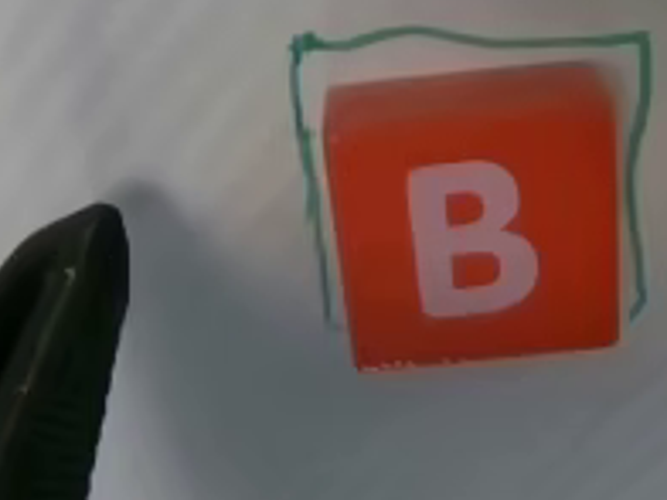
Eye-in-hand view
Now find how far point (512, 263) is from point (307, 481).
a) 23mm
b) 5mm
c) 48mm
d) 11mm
c
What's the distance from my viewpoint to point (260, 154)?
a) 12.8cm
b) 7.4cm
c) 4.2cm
a
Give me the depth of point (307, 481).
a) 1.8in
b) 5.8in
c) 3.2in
b
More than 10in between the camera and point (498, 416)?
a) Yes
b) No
b
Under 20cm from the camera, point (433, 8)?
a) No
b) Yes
b
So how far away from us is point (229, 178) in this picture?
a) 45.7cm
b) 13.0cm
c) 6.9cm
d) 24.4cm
b
